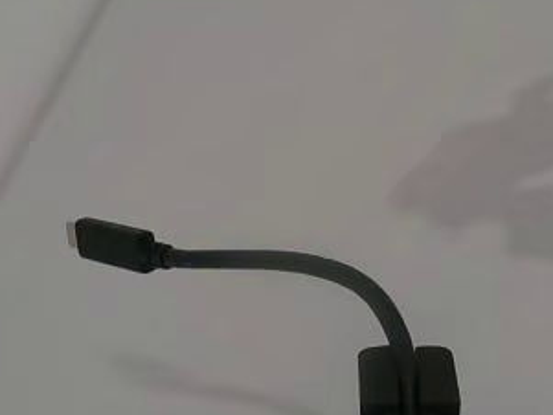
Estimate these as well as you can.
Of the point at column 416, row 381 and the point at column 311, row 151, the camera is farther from the point at column 311, row 151.
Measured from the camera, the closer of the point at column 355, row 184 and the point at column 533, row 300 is the point at column 533, row 300.
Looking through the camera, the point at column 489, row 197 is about 30.8 cm away.
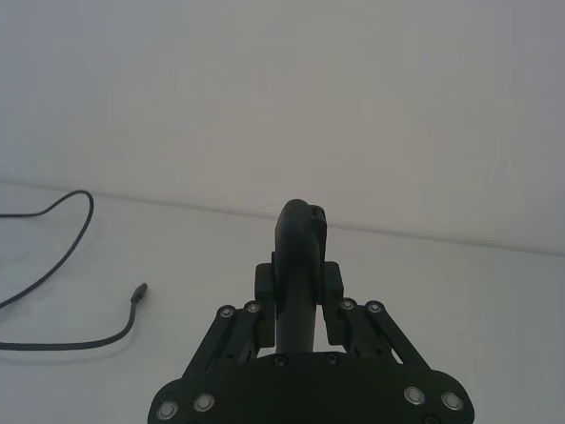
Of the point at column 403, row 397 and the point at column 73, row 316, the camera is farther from the point at column 73, row 316.
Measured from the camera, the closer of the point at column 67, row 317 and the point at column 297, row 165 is the point at column 67, row 317.
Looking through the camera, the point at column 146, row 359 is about 34.5 cm away.
